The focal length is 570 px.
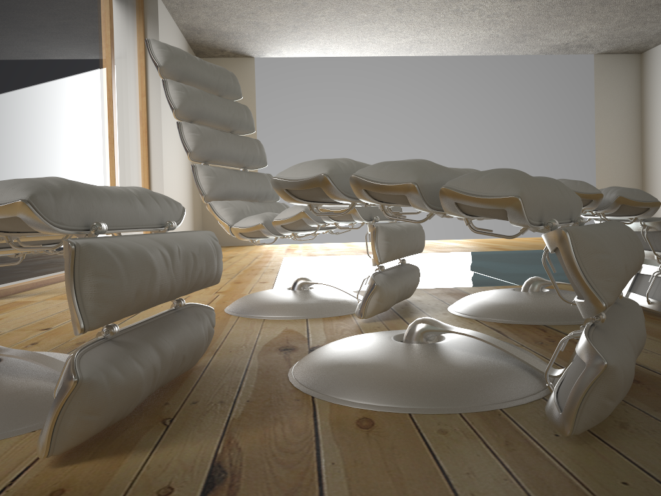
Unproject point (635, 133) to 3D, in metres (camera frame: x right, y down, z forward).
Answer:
(4.15, -1.32, 7.78)

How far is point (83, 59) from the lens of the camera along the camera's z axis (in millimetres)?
3800

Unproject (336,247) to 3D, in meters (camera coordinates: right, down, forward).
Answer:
(0.07, 0.18, 6.51)

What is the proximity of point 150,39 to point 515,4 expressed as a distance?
4.84m

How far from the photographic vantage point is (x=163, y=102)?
5.44 meters

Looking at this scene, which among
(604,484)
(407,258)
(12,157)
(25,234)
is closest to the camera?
(604,484)

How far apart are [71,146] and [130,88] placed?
1489 mm

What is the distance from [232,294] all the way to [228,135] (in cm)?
73

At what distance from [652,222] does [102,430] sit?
157 cm

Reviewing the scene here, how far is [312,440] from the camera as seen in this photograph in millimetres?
828

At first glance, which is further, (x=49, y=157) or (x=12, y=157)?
(x=49, y=157)

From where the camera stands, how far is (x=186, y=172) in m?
6.47

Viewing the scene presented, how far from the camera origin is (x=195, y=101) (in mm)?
2040

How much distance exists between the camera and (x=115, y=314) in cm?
79

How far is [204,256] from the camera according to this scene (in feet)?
3.65

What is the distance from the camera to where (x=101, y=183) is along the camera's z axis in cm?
407

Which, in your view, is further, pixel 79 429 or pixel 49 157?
pixel 49 157

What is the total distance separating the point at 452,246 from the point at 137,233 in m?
3.13

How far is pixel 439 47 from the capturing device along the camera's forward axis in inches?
284

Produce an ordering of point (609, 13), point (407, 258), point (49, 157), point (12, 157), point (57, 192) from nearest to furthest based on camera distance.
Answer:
point (57, 192) → point (12, 157) → point (49, 157) → point (407, 258) → point (609, 13)

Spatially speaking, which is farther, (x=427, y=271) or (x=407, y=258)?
(x=407, y=258)

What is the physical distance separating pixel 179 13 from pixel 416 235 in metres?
4.77

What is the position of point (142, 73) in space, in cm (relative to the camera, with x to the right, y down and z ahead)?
(-173, -145, 527)
